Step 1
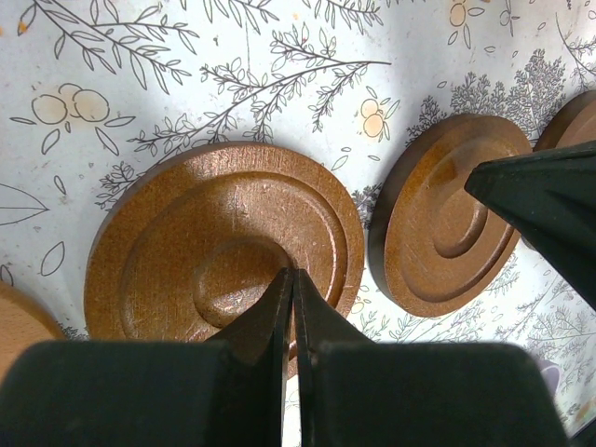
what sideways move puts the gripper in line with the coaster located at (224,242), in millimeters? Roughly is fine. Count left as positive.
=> +23
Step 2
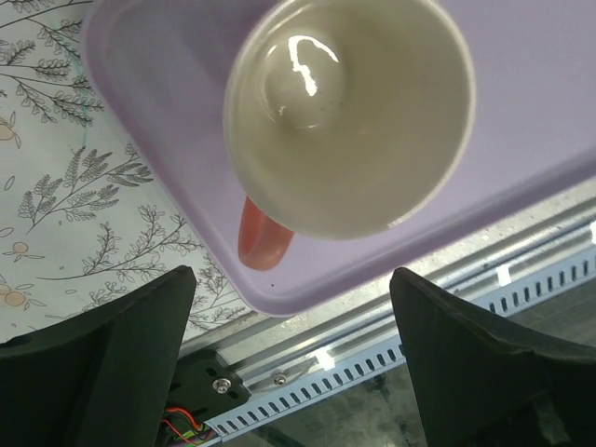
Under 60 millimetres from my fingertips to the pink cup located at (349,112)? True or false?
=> False.
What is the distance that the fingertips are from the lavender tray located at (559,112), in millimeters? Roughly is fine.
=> 218
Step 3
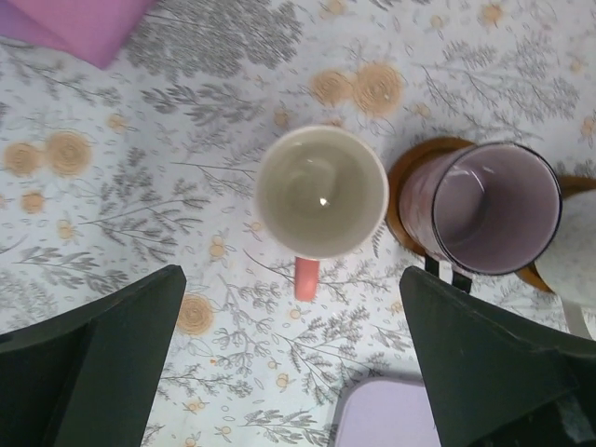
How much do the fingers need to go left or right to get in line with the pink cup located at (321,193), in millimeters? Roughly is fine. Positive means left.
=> -23
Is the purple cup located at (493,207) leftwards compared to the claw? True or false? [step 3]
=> False.
